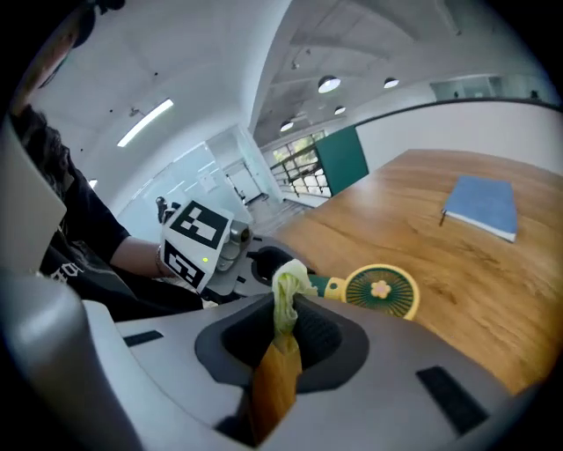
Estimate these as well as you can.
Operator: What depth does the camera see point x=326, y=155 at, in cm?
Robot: Approximately 129 cm
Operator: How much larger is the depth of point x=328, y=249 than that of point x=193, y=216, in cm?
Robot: Approximately 12 cm
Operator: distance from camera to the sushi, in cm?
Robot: Not in this picture
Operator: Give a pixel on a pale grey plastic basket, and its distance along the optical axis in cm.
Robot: Not in view
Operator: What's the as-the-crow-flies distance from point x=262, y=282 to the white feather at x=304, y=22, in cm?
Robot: Not visible
